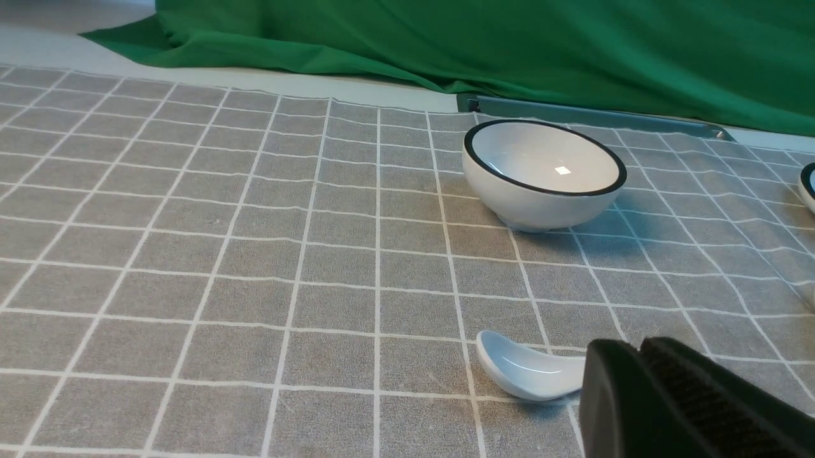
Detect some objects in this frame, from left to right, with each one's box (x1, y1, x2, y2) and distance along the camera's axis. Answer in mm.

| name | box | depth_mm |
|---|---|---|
| green cloth | [83, 0, 815, 135] | 624 |
| white bowl | [462, 120, 627, 232] | 438 |
| white spoon | [476, 330, 585, 401] | 285 |

